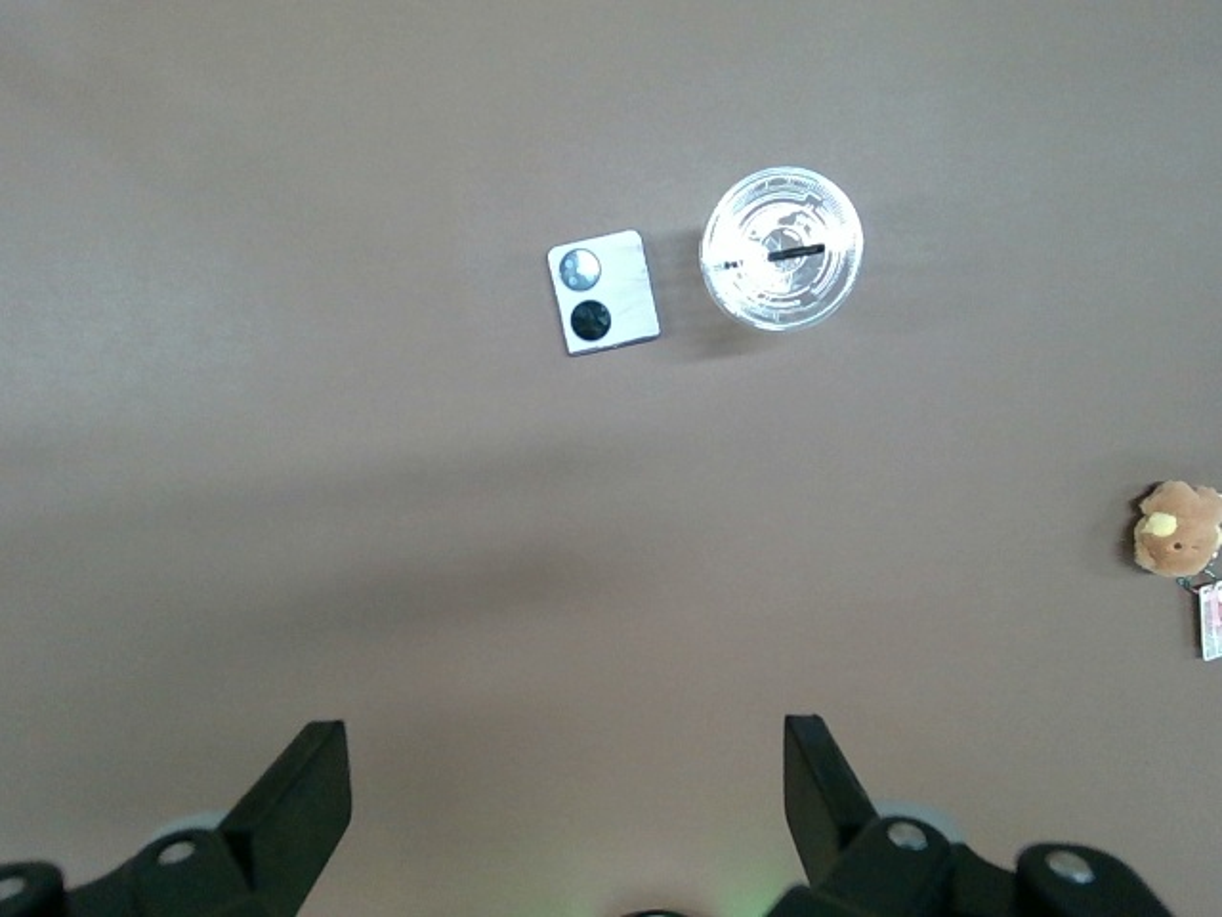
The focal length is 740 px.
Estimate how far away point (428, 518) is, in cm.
62.6
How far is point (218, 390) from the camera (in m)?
0.608
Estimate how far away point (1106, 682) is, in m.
0.642
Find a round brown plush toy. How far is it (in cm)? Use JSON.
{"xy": [1175, 528], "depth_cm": 58.8}
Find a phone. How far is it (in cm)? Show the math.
Position in the image: (606, 295)
Opposite edges: (592, 239), (615, 346)
Apparent size = √((615 − 592)² + (346 − 239)²) = 109 px
True size ≈ 8.5 cm
Depth = focal length × true size ÷ apparent size = 740 × 8.5 ÷ 109 = 57.7 cm
